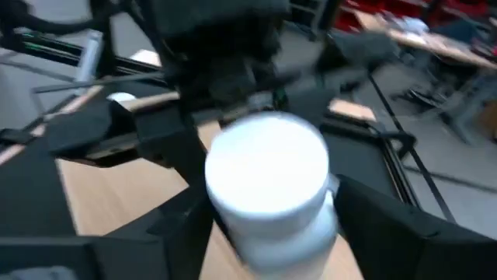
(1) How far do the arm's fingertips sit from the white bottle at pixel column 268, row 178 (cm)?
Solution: 3.1 cm.
